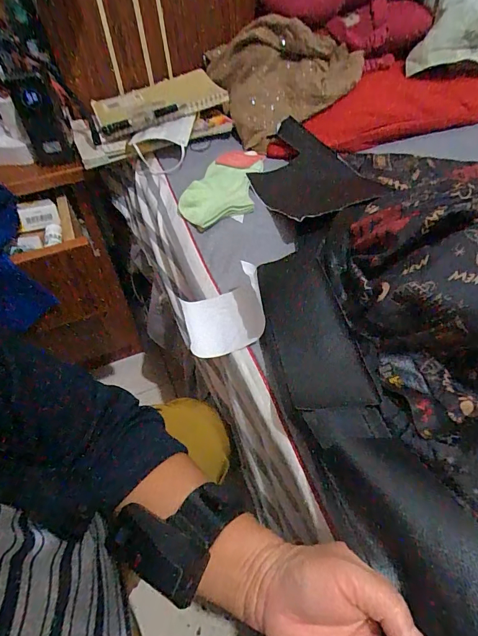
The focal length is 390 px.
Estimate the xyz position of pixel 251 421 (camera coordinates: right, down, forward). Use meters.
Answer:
(0.013, 0.104, 0.387)

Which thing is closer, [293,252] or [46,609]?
[46,609]

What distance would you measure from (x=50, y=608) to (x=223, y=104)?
25.10 inches

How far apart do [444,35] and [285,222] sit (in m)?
0.452

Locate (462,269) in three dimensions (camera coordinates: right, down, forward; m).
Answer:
(0.172, -0.038, 0.298)

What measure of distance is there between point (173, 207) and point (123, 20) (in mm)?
324

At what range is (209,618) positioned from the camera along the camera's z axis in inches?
25.25

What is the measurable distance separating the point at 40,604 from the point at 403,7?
79.8 cm

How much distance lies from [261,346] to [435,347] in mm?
152

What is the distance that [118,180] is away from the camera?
64.8 cm

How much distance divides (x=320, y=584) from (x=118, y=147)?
0.593 meters

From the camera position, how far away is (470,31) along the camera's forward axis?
64.0cm

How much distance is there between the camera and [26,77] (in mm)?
531

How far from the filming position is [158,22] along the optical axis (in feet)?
1.985

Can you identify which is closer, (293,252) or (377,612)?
(377,612)

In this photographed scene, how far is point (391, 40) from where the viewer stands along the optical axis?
0.693 metres

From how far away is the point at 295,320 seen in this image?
1.224 feet

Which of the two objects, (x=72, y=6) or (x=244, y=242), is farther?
(x=72, y=6)

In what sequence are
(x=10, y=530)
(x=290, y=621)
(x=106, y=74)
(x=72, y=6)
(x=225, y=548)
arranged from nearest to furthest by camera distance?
(x=10, y=530)
(x=290, y=621)
(x=225, y=548)
(x=72, y=6)
(x=106, y=74)

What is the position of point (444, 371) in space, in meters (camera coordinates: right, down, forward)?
(0.170, 0.045, 0.321)

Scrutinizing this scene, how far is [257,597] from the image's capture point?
9.70 inches

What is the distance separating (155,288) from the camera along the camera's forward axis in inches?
25.03

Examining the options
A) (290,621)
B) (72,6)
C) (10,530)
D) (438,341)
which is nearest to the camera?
(10,530)
